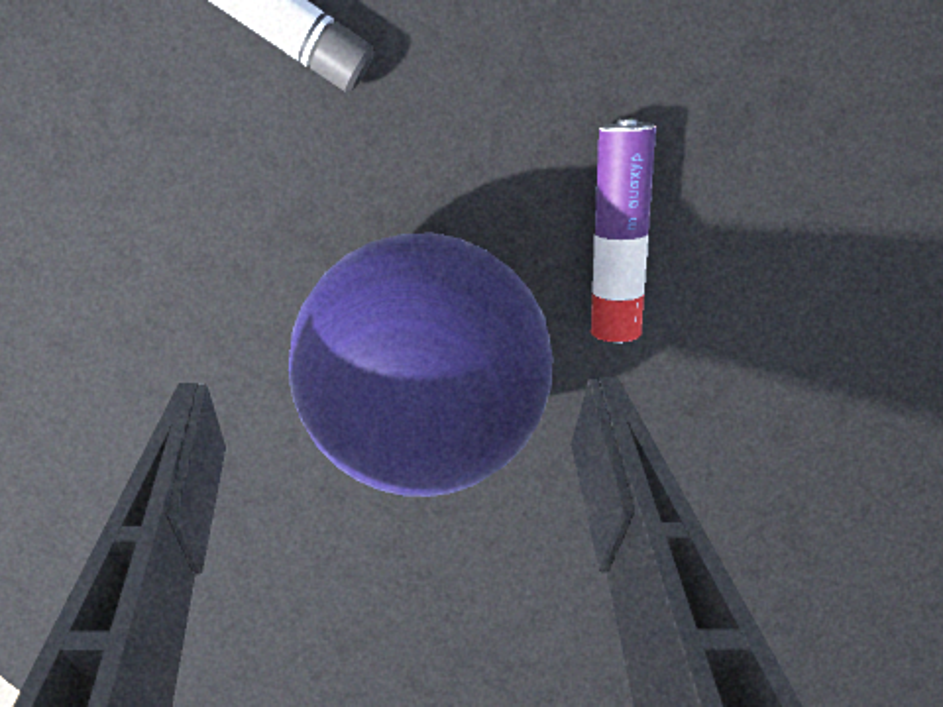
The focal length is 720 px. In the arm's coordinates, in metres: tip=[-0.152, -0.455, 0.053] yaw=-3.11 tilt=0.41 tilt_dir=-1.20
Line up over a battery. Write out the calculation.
Battery: at (621, 228)
Where the gripper would land: (425, 314)
Offset right in the picture ≈ 0.040 m
Offset up in the picture ≈ 0.024 m
Picture right, in the arm's axes = (cos(yaw), sin(yaw)) = (cos(-3.11), sin(-3.11)) = (-1.000, -0.032)
Picture up, in the arm's axes = (-sin(yaw), cos(yaw)) = (0.032, -1.000)
Move = offset right · picture right + offset up · picture up = 0.040 · (-1.000, -0.032) + 0.024 · (0.032, -1.000) = (-0.039, -0.025) m
Goal = tip + move = (-0.152, -0.455) + (-0.039, -0.025) = (-0.191, -0.480) m
Length of the move = √((-0.039)² + (-0.025)²) = 0.046 m
Lined up to begin with (within 0.02 m)? 0.046 ≥ 0.02, so no
